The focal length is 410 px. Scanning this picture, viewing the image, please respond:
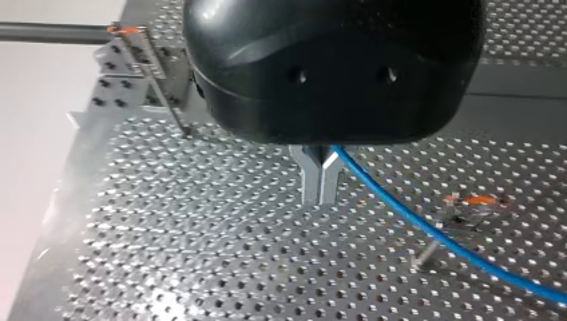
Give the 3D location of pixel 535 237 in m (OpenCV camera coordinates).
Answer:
(0.260, 0.071, 0.427)

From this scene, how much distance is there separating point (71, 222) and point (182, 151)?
0.14 meters

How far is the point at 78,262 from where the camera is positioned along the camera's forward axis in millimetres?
435

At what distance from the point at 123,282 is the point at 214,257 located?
0.315 ft

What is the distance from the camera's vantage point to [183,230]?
0.45 m

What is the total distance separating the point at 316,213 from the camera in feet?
1.47

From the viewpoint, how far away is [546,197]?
0.44 metres

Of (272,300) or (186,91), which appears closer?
(272,300)

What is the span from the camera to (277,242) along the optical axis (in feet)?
1.43

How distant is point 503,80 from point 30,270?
597 mm

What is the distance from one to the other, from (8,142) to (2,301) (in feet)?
0.68

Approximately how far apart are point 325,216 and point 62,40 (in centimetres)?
50.6

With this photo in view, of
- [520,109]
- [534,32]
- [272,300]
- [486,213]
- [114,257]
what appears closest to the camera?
[486,213]

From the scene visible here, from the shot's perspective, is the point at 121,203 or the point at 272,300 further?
the point at 121,203

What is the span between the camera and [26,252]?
45.5cm

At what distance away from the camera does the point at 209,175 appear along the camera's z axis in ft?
1.56

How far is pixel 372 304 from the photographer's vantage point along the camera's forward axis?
15.77 inches

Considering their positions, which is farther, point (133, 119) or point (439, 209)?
point (133, 119)

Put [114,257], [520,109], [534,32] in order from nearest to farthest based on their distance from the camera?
[114,257] < [520,109] < [534,32]

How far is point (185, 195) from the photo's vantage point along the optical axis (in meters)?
0.47

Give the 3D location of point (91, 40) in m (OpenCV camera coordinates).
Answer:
(-0.304, -0.200, 0.635)

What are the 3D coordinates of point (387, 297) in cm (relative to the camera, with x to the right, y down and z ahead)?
(9.9, 12.7, 40.3)

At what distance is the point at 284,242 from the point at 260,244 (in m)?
0.03
